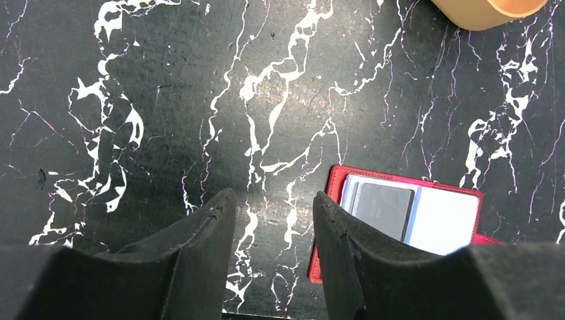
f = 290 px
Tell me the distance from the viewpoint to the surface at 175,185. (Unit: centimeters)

22.0

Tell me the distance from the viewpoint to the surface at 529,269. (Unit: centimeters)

3.2

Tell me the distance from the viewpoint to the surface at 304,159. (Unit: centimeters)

23.9

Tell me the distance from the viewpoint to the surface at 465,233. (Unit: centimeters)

26.7

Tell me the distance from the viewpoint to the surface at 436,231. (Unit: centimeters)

26.3

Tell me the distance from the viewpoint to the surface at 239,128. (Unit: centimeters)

22.5

